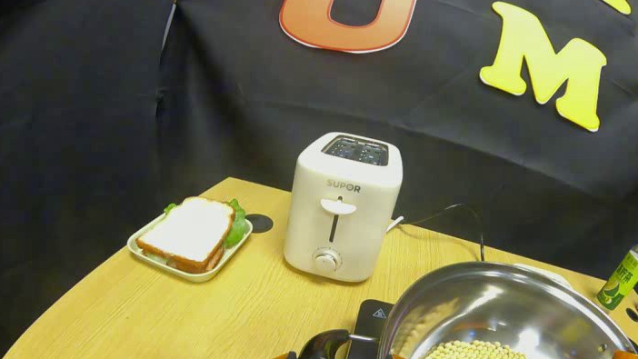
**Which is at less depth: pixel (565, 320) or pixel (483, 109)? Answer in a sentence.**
Between pixel (565, 320) and pixel (483, 109), the one more in the foreground is pixel (565, 320).

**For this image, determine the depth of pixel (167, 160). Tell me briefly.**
From the lens, pixel (167, 160) is about 63.1 cm away.

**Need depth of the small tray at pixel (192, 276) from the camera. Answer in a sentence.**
The distance between the lens and the small tray at pixel (192, 276) is 28.5 cm.

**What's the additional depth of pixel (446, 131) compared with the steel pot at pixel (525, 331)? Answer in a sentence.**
Measured from the camera, pixel (446, 131) sits behind the steel pot at pixel (525, 331) by 37.4 cm.

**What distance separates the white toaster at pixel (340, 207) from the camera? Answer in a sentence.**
The scene depth at the white toaster at pixel (340, 207) is 29.5 cm.

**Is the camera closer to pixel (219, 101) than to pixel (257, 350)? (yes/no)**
No.

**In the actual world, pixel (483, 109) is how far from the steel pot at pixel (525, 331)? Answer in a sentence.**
Between pixel (483, 109) and the steel pot at pixel (525, 331), the distance is 50.8 cm.

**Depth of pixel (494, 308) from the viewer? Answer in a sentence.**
The estimated depth of pixel (494, 308) from the camera is 20.2 cm.

